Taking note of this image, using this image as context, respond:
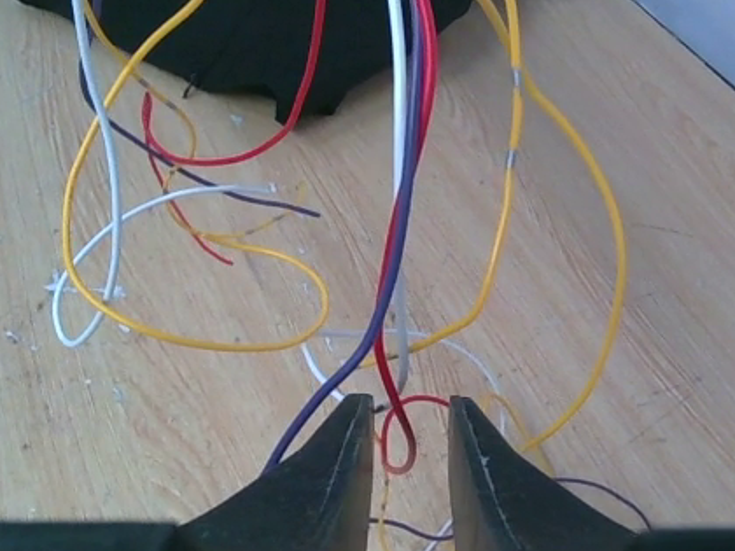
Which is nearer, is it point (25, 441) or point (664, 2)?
point (25, 441)

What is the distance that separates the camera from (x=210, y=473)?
30.9 centimetres

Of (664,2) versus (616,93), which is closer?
(616,93)

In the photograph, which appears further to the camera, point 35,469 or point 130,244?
point 130,244

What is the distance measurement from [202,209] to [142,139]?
0.236ft

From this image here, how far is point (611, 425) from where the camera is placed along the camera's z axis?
0.339 metres

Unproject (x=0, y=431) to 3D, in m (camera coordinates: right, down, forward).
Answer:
(-0.163, 0.070, 0.315)

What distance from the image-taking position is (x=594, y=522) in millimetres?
77

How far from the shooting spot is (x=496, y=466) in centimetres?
9.7

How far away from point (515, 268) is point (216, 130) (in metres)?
0.211

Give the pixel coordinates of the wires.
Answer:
[399,142]

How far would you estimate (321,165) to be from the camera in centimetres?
44.7

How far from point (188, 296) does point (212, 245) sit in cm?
3.8

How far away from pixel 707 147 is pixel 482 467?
0.478m

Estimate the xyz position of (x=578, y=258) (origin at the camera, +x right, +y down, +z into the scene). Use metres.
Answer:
(0.129, -0.011, 0.413)

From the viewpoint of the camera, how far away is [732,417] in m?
0.346

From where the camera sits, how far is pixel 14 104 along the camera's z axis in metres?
0.459

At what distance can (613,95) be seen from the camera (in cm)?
52.7
